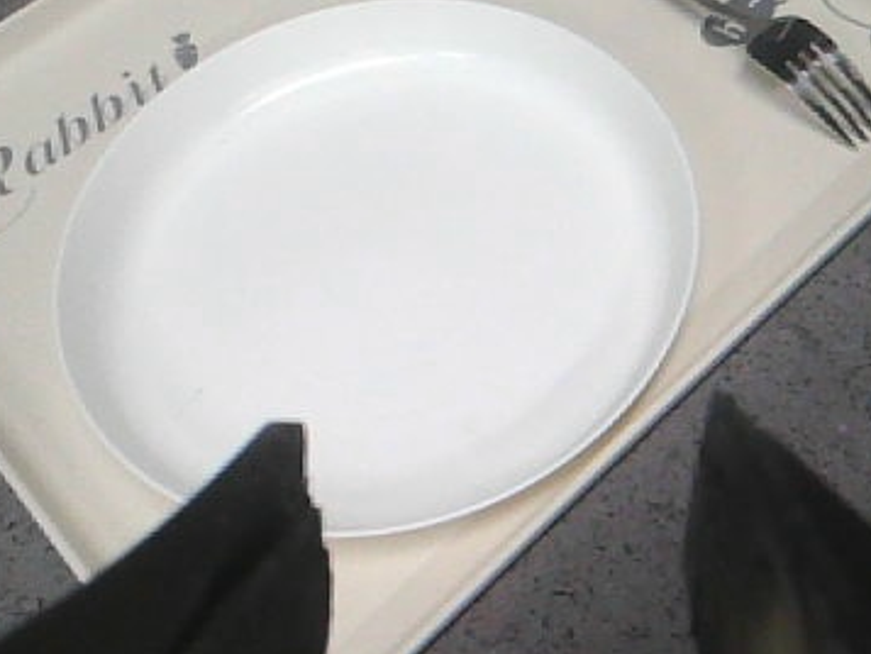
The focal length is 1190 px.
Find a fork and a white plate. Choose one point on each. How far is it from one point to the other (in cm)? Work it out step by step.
Fork: pixel (789, 45), depth: about 37.2 cm
White plate: pixel (398, 228), depth: about 36.4 cm
Difference in the image plane: about 13.3 cm
Depth difference = 37.2 - 36.4 = 0.8 cm
Total distance = sqrt(difference in the image plane^2 + depth difference^2) = sqrt(13.3^2 + 0.8^2) = 13.3 cm
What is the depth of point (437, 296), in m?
0.348
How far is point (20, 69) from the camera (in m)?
0.422
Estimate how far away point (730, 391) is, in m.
0.326
